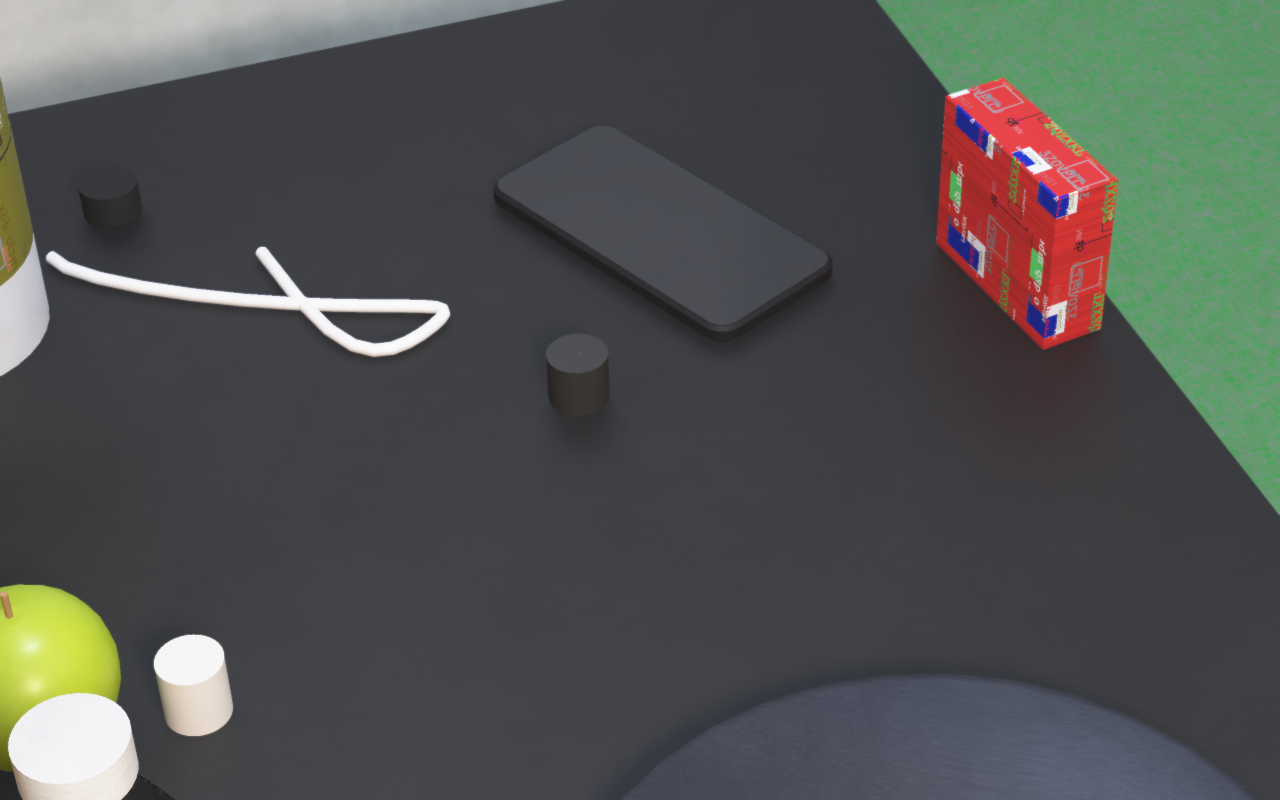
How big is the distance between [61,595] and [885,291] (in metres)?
0.372

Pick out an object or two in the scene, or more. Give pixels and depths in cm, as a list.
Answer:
- phone [663, 232]: 111.3 cm

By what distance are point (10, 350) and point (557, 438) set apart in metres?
0.224

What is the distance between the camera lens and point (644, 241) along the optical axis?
3.637 feet

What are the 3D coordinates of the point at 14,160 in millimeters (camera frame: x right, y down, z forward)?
(-243, -93, 1038)

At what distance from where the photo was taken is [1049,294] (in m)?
1.043

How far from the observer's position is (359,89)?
3.982 ft

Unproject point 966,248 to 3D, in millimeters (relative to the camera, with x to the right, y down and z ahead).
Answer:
(134, -62, 1093)

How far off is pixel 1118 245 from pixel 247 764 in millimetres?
1775

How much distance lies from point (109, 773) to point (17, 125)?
23.82 inches

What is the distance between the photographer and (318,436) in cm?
103.2

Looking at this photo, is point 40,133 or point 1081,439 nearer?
point 1081,439

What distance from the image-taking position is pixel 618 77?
3.991 feet

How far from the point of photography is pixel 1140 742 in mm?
874

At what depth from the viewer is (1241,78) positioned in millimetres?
2767

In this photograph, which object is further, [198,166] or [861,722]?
[198,166]

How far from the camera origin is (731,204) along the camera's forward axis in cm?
112.7

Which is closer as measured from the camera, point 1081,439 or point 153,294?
point 1081,439
